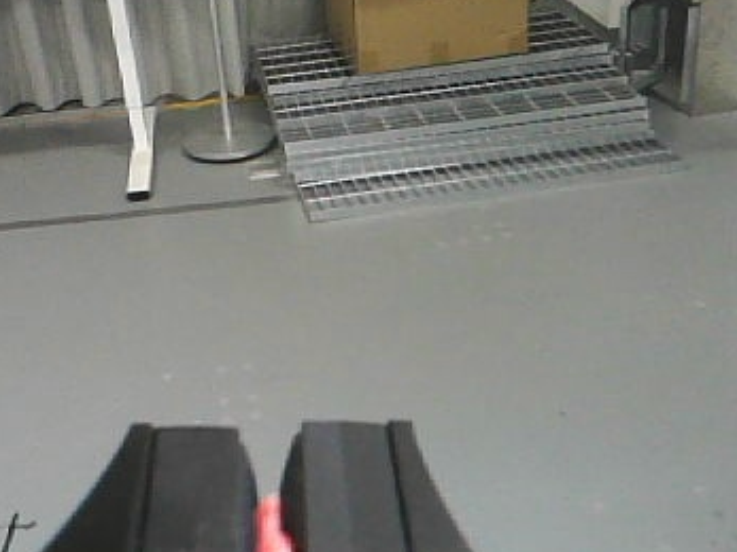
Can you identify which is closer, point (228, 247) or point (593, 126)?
point (228, 247)

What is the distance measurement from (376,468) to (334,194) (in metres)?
2.540

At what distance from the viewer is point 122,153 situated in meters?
2.966

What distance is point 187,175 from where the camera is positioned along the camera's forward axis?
2816 millimetres

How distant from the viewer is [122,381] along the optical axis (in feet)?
6.466

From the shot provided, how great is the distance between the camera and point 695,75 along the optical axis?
9.703 ft

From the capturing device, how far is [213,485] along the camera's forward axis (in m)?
0.105

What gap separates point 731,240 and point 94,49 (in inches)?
75.87

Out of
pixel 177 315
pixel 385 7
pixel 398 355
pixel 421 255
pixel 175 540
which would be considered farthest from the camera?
pixel 385 7

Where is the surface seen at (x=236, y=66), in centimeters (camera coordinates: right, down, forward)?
(-41.3, -66.0, 325.2)

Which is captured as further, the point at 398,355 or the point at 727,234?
the point at 727,234

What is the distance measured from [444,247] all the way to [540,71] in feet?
2.542

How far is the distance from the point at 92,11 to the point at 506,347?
5.945 ft

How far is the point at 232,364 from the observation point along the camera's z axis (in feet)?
6.590

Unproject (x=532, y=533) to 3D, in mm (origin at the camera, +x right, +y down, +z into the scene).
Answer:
(238, 378, 1592)

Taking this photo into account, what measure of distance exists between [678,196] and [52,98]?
1.883 m

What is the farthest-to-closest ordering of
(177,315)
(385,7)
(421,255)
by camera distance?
(385,7), (421,255), (177,315)

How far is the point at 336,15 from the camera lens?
2.993m

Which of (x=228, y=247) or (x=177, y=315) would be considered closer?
(x=177, y=315)

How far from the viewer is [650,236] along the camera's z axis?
2.390 m

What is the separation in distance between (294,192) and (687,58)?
3.783 feet

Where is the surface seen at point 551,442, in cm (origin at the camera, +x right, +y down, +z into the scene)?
(29.7, 27.2, 177.2)

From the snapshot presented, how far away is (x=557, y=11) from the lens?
3252 millimetres
